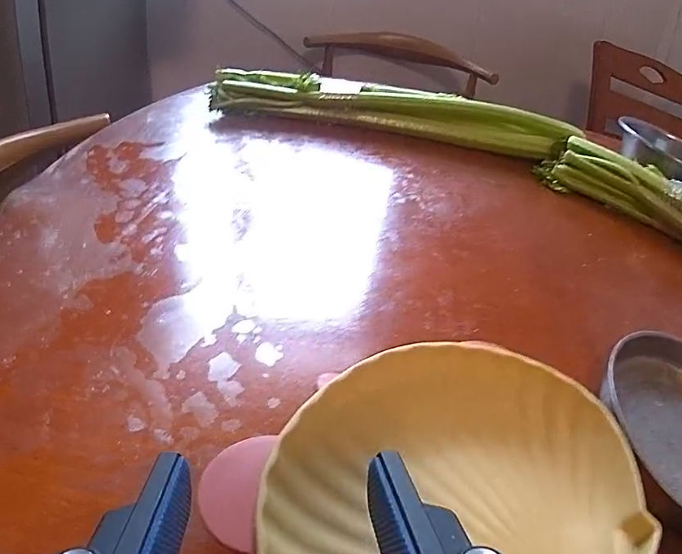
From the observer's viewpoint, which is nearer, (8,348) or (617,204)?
(8,348)

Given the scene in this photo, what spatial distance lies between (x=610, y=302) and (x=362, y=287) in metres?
0.191

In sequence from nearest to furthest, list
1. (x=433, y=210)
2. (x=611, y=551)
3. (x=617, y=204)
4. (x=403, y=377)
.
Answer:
1. (x=611, y=551)
2. (x=403, y=377)
3. (x=433, y=210)
4. (x=617, y=204)

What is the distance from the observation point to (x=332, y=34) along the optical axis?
1.214 meters

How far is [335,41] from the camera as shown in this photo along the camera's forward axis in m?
1.196

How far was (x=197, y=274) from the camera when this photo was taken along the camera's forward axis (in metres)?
0.286

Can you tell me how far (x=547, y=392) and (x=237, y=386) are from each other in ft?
0.461

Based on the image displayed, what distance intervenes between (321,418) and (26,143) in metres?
0.548

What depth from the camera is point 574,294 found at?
332 mm

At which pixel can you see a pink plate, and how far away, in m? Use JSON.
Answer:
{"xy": [228, 492], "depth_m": 0.178}

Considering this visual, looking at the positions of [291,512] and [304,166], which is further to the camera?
[304,166]

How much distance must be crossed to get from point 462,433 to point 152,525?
14.6 cm

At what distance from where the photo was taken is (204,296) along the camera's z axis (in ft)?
0.888

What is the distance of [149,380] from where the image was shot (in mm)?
218

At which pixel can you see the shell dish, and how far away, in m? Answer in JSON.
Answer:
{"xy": [460, 459], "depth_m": 0.192}

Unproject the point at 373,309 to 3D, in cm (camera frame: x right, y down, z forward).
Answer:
(1.9, 1.8, 28.3)

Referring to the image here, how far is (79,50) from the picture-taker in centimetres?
77.1

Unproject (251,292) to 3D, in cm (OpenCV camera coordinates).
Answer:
(-5.0, 0.9, 27.9)

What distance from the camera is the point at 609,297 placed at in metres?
0.338
